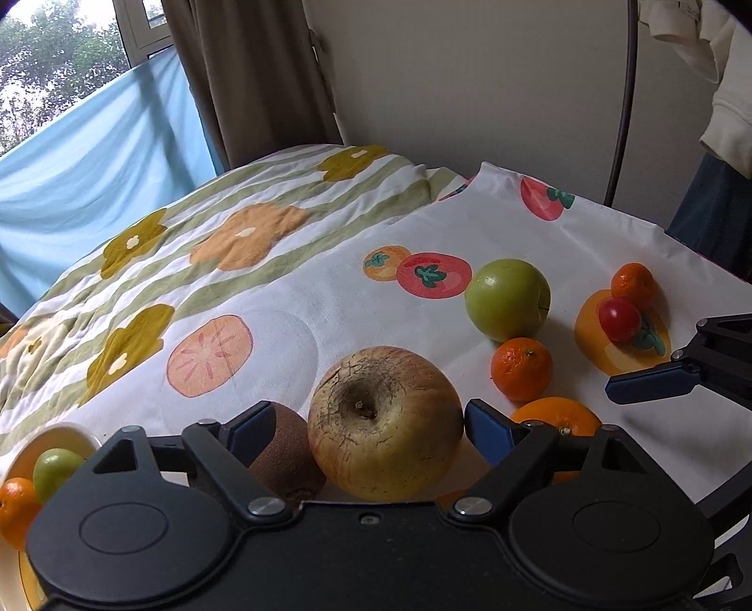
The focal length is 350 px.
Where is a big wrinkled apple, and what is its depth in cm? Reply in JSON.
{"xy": [385, 416], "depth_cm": 12.7}
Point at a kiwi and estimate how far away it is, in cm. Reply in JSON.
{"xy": [285, 467], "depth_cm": 15.6}
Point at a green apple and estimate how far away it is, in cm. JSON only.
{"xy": [507, 298], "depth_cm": 19.4}
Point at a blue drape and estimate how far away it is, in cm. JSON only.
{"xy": [129, 149], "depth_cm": 102.7}
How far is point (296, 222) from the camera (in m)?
0.756
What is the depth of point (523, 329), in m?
0.197
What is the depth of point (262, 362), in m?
0.246
